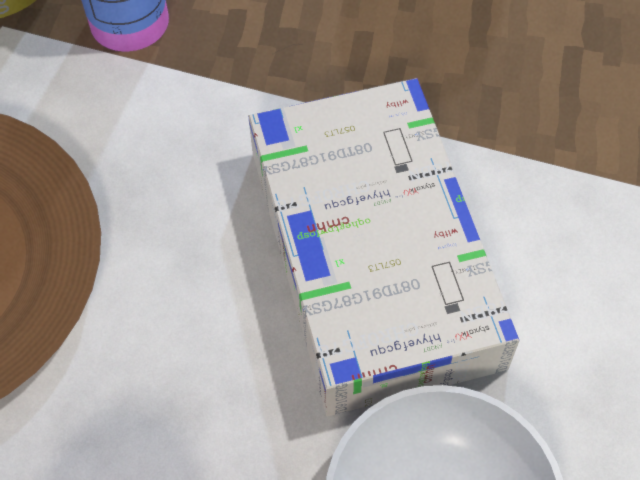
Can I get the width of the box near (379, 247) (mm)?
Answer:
Looks like 94mm.
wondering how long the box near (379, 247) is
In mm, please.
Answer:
Roughly 160mm.
